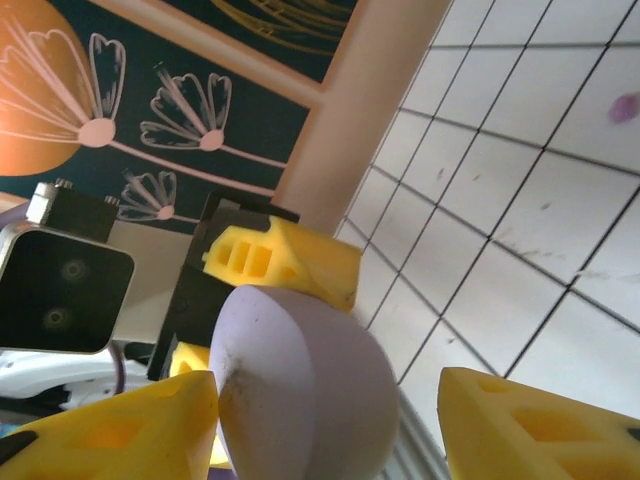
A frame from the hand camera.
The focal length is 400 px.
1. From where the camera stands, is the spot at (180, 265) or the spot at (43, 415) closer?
The spot at (180, 265).
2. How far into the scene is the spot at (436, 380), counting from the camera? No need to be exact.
417mm.
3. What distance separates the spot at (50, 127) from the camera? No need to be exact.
580mm.
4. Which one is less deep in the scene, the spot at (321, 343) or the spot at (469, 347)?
The spot at (321, 343).
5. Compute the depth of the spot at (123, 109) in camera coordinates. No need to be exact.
599mm.
